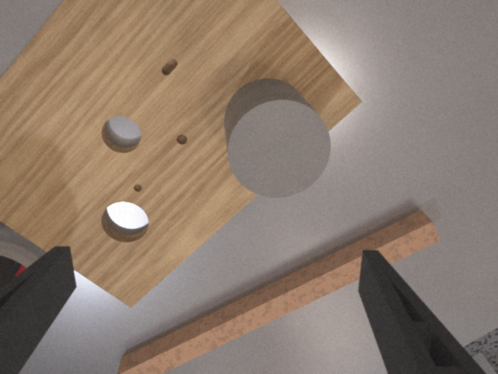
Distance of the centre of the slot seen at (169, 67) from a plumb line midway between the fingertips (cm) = 3.1
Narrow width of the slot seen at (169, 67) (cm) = 0.5
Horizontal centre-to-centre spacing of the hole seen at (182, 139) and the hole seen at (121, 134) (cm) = 3.5
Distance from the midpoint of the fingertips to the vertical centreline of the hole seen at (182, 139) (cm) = 2.6
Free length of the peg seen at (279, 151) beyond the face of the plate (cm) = 5.0
